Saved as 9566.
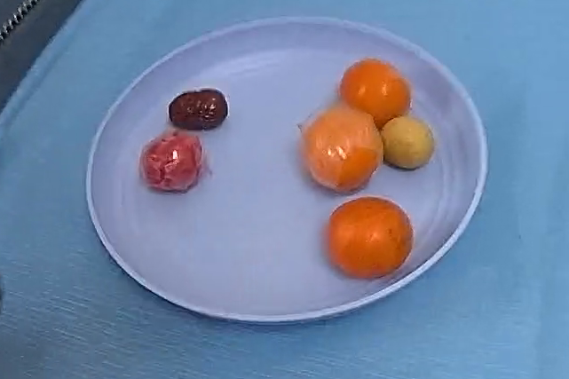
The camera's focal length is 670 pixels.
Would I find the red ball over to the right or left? left
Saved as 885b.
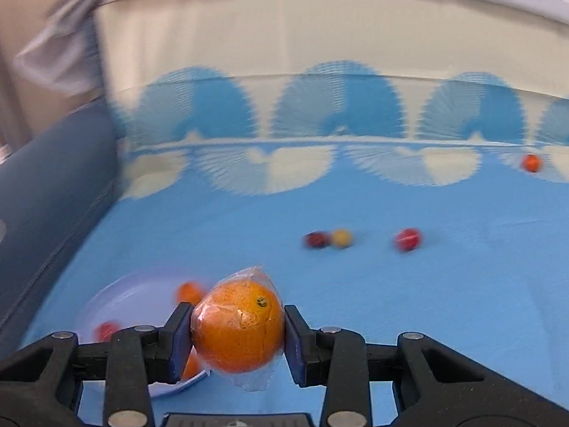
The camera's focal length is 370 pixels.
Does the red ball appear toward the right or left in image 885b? right
